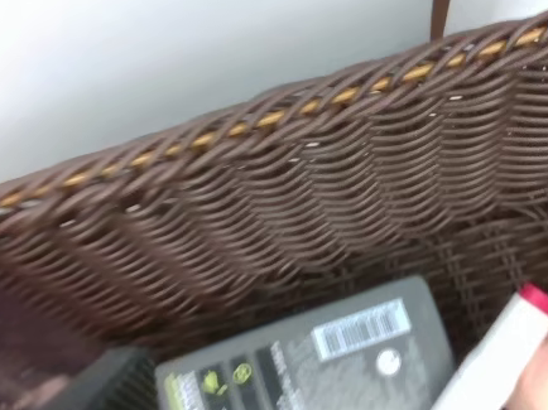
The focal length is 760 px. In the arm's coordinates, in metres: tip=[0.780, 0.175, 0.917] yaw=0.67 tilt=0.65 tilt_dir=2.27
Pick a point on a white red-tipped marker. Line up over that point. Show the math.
White red-tipped marker: pixel (477, 386)
Where the gripper would land: (369, 372)
Gap right in the image ≈ 0.033 m
Gap up in the image ≈ -0.004 m
Image right, in the arm's axes = (cos(yaw), sin(yaw)) = (cos(0.67), sin(0.67)) = (0.784, 0.621)
Image up, in the arm's axes = (-sin(yaw), cos(yaw)) = (-0.621, 0.784)
Move = gap right · image right + gap up · image up = 0.033 · (0.784, 0.621) + (-0.004) · (-0.621, 0.784) = (0.028, 0.017) m
Goal = tip + move = (0.780, 0.175) + (0.028, 0.017) = (0.808, 0.192) m
Length of the move = √(0.028² + 0.017²) = 0.033 m
Lined up already (within 0.02 m)? 0.033 ≥ 0.02, so no
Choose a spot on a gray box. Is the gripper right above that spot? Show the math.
Gray box: pixel (308, 392)
Where the gripper would land: (369, 372)
Gap right in the image ≈ -0.021 m
Gap up in the image ≈ -0.007 m
Image right, in the arm's axes = (cos(yaw), sin(yaw)) = (cos(0.67), sin(0.67)) = (0.784, 0.621)
Image up, in the arm's axes = (-sin(yaw), cos(yaw)) = (-0.621, 0.784)
Move = gap right · image right + gap up · image up = -0.021 · (0.784, 0.621) + (-0.007) · (-0.621, 0.784) = (-0.012, -0.019) m
Goal = tip + move = (0.780, 0.175) + (-0.012, -0.019) = (0.768, 0.156) m
Length of the move = √((-0.012)² + (-0.019)²) = 0.022 m
Lined up (within 0.02 m)? 0.022 ≥ 0.02, so no
